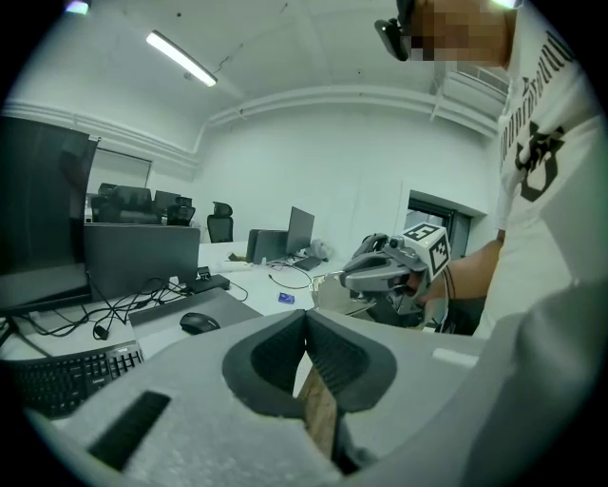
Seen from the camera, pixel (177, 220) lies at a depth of 200.4 centimeters.
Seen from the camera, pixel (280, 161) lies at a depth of 202.4 centimeters.
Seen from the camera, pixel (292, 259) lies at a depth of 132.9 centimeters.
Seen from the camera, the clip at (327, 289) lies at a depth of 23.4 centimeters.
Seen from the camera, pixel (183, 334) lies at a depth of 26.9 centimeters.
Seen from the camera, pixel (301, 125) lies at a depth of 189.3 centimeters.
